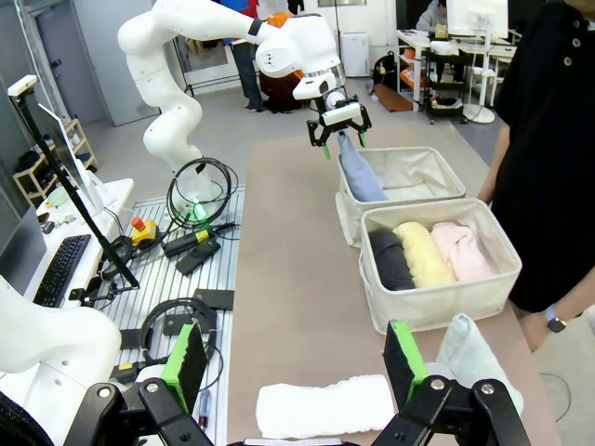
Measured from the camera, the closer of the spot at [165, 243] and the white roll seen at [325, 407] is the white roll seen at [325, 407].
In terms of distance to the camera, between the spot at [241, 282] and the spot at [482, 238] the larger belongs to the spot at [241, 282].
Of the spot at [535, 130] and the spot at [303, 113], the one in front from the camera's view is the spot at [535, 130].
